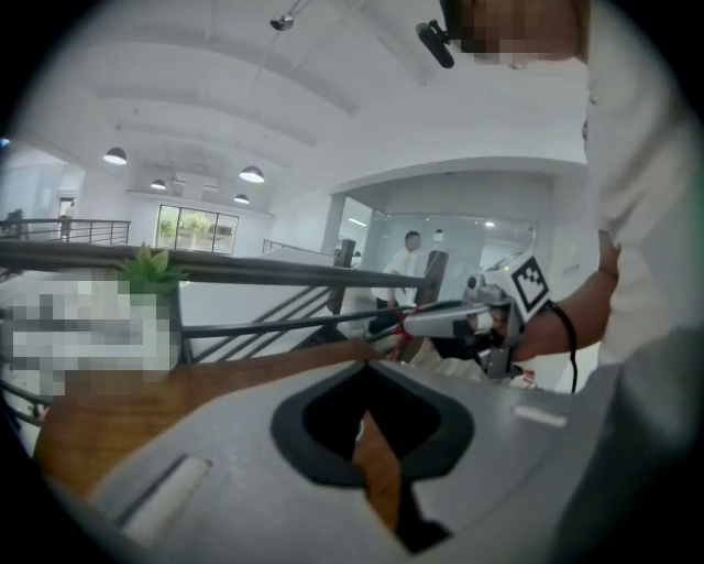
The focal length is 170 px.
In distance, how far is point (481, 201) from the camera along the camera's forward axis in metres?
2.94

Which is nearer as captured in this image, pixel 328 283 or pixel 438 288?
pixel 328 283

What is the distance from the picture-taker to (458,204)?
10.848 ft

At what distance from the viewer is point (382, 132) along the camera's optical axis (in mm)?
2167

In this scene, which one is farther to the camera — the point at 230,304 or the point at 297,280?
the point at 230,304

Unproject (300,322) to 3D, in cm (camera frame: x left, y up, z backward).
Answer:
(27.5, -19.5, -73.1)

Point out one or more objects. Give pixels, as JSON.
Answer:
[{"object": "brown tabletop", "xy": [380, 475]}]

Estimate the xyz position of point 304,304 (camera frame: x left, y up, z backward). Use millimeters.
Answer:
(838, -365, -2393)

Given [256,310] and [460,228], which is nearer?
[256,310]

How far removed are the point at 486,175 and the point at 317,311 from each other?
4.47 meters

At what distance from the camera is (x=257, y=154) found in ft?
12.77

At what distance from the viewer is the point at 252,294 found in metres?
1.84

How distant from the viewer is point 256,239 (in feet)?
20.38

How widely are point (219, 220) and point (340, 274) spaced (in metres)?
7.61

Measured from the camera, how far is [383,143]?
2.14 meters

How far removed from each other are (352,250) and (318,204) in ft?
6.55

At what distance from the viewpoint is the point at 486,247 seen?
3.03m

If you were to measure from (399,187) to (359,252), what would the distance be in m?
2.28
